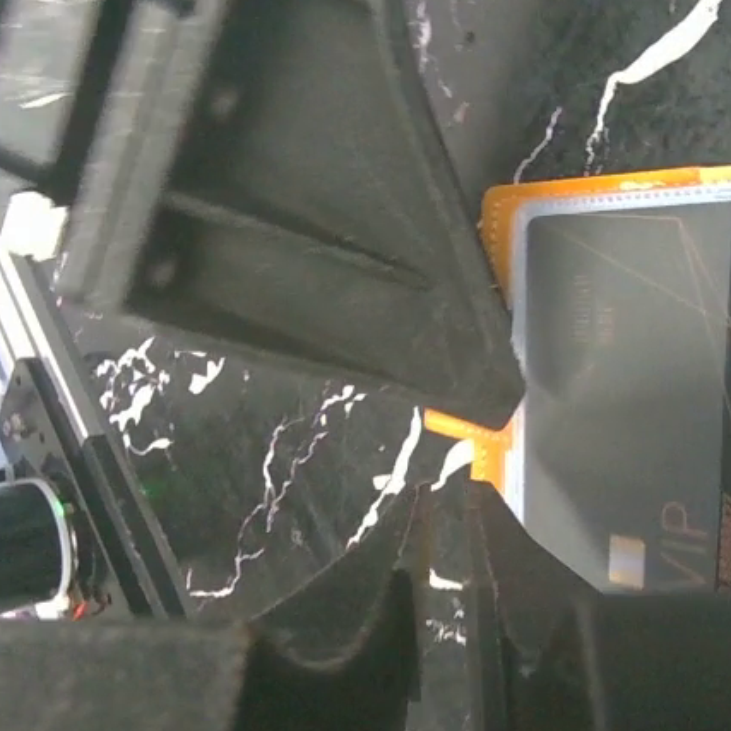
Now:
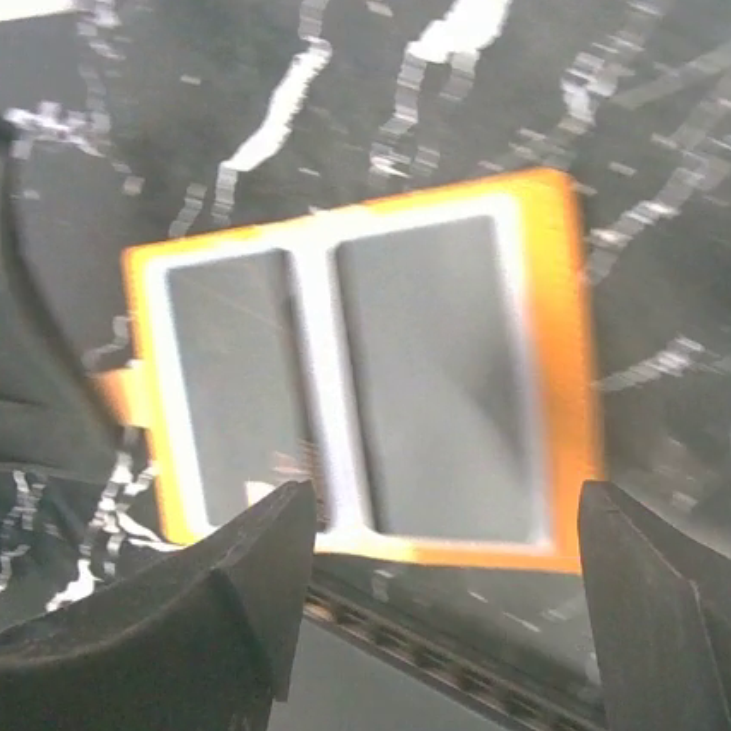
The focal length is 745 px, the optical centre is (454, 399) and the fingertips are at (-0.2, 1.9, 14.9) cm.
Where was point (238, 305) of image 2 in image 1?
[648, 278]
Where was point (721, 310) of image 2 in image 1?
out of view
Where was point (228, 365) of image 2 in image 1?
[609, 366]
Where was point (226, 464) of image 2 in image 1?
[572, 513]
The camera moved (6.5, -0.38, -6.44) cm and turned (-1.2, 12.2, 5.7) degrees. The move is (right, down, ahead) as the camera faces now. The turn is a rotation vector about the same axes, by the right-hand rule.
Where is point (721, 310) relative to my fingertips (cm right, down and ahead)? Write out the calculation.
Match in image 1: out of view, so can't triangulate
Depth ≈ 17.3 cm
Right of the camera = (x - centre x) · depth / focal length = (721 - 454) · 17.3 / 745 = 6.2 cm
Down from the camera = (y - centre y) · depth / focal length = (310 - 399) · 17.3 / 745 = -2.1 cm
Offset = (right, down, depth) - fingertips = (6.2, -2.1, 17.3) - (-0.2, 1.9, 14.9) = (6.4, -4.0, 2.4) cm
Would closing now pinch that exact spot? no
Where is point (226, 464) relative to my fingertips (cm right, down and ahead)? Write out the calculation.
Match in image 1: (572, 513)
Lens distortion: small
Corrected for the turn = (572, 513) rotated by (1.2, -12.2, -5.7) degrees = (422, 492)
Shift in x = 422 - 226 = 196 px
Pixels from centre = 422 - 454 = -32 px
Depth = (focal length · move right - pixels from centre · move ahead) / shift = (745 · 6.5 - (-32) · (-6.44)) / 196 = (4842.5 - 206.08) / 196 = 4636.42 / 196 = 23.7 cm
Right of the camera = (x - centre x) · depth / focal length = (226 - 454) · 23.7 / 745 = -7.3 cm
Down from the camera = (y - centre y) · depth / focal length = (464 - 399) · 23.7 / 745 = 2.1 cm
Offset = (right, down, depth) - fingertips = (-7.3, 2.1, 23.7) - (-0.2, 1.9, 14.9) = (-7.1, 0.2, 8.8) cm
Would closing now pinch that exact spot? no
